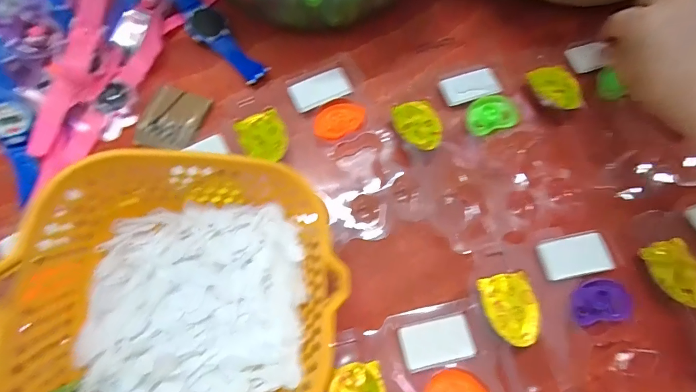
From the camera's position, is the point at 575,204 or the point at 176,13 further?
the point at 176,13

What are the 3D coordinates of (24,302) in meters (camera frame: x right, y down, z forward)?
(-0.158, 0.052, 0.182)

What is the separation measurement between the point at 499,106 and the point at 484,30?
0.10 m

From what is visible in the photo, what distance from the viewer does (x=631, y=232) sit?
1.023 ft

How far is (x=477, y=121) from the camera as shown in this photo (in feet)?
1.13

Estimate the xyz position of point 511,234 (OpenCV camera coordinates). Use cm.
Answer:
(13.7, 3.2, 31.1)

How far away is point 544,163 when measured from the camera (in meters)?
0.33

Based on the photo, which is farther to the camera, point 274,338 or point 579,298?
point 579,298

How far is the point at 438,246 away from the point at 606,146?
179 millimetres

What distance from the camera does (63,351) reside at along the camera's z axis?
0.20 meters

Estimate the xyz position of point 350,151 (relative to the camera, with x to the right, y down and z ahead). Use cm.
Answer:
(0.3, -4.0, 33.8)

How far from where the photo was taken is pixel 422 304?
297 mm

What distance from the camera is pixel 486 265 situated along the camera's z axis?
305 mm

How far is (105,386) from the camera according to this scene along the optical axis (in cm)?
20.2

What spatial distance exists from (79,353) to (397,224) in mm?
229

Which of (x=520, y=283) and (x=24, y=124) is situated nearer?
(x=520, y=283)

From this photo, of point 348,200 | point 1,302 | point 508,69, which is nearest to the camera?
point 1,302

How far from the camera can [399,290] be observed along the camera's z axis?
0.30 m

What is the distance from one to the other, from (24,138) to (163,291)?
0.729ft

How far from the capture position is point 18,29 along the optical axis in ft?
1.10

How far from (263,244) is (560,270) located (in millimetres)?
233

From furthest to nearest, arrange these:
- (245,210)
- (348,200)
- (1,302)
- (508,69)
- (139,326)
(508,69) → (348,200) → (245,210) → (139,326) → (1,302)

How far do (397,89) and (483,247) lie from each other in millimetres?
168
